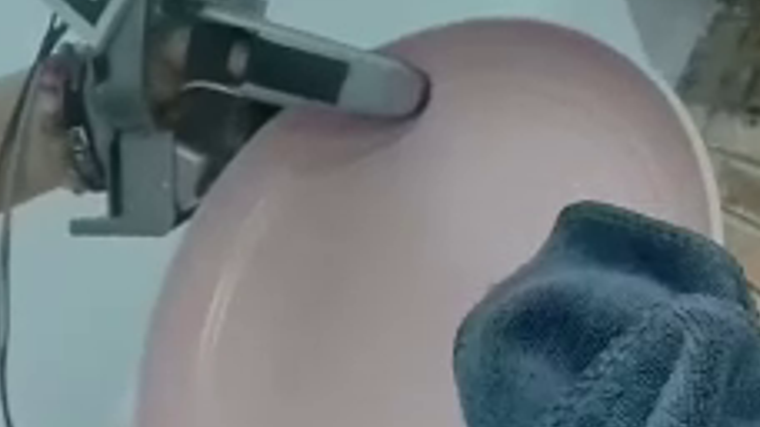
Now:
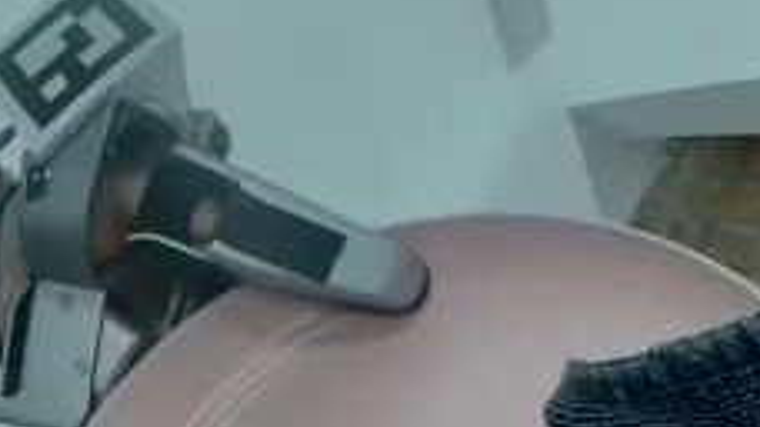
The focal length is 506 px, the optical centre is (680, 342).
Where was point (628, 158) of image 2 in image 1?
[676, 6]
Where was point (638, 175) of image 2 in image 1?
[687, 23]
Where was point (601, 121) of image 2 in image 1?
out of view
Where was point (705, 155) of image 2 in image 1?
out of view
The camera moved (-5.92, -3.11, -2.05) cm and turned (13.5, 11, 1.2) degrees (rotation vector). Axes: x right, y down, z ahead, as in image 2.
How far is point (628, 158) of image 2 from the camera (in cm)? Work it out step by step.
Same point in image 1: (676, 6)
Lens distortion: too large to triangulate
Depth ≈ 70.0 cm
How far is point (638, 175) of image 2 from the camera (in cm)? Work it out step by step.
Same point in image 1: (687, 23)
Lens distortion: too large to triangulate
Depth ≈ 71.3 cm
